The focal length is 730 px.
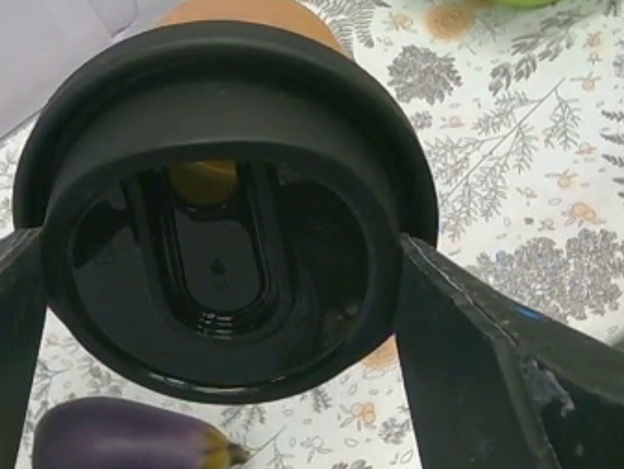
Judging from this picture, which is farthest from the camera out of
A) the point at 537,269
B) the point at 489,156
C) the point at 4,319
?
the point at 489,156

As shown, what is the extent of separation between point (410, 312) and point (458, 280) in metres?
0.021

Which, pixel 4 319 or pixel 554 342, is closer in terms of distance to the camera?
pixel 554 342

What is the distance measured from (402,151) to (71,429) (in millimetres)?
430

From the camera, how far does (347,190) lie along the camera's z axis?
12.9 cm

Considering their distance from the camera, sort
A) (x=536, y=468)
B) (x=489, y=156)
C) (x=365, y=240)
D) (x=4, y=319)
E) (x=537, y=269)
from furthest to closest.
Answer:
(x=489, y=156) > (x=537, y=269) > (x=365, y=240) > (x=4, y=319) > (x=536, y=468)

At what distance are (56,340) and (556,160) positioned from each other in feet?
1.400

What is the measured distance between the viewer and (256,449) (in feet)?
1.779

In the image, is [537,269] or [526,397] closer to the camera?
[526,397]

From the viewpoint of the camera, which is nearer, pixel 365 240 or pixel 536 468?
pixel 536 468

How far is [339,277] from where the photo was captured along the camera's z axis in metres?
0.145

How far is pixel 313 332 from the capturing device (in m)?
0.151

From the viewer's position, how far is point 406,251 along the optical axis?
140 mm

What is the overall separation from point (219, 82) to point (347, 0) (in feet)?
1.884

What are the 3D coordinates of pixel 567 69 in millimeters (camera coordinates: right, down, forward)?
(207, -135, 607)

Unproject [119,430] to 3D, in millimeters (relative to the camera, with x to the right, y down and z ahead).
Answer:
(-133, 134, 500)

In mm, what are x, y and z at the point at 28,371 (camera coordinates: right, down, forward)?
(-52, 25, 132)

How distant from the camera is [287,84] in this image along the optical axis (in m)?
0.132

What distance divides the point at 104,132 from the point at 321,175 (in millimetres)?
40

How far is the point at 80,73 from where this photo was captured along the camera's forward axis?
13.4 centimetres

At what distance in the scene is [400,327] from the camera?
0.482 feet

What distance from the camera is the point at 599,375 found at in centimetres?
8.5

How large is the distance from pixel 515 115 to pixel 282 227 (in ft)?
1.646
